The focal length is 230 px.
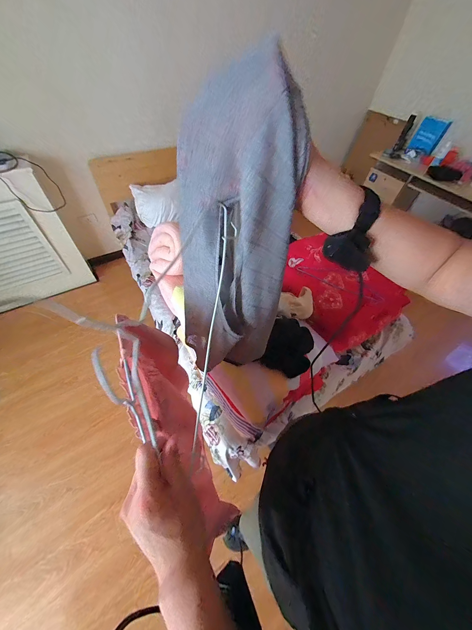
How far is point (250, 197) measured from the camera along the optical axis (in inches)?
11.09

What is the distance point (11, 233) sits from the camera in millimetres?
1437

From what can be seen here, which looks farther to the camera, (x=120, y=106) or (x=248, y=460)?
(x=120, y=106)

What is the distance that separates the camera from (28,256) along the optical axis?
1584 millimetres

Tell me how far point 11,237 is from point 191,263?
1.75 meters

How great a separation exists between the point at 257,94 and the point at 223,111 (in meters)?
0.04

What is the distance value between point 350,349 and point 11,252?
2.19 m

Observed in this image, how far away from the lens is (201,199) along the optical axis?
31.4 cm

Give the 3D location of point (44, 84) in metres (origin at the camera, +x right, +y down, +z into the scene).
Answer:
(-1.088, -1.306, 1.299)

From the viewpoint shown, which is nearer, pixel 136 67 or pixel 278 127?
pixel 278 127

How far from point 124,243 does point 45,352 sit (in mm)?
901

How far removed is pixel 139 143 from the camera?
1651mm

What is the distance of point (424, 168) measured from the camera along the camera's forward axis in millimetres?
2056

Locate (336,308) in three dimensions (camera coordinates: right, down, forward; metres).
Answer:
(0.426, -0.029, 0.972)

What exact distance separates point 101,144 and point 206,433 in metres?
1.95

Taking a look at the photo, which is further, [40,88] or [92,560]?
[40,88]

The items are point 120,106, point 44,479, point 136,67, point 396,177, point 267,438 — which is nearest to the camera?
point 267,438

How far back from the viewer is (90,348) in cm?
156.9

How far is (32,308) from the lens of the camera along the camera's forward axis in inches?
75.12

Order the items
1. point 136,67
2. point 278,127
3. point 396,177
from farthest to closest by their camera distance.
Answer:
point 396,177, point 136,67, point 278,127

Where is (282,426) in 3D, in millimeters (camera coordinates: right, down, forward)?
(200, 480, 985)

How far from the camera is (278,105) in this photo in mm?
221

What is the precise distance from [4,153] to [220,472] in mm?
2077
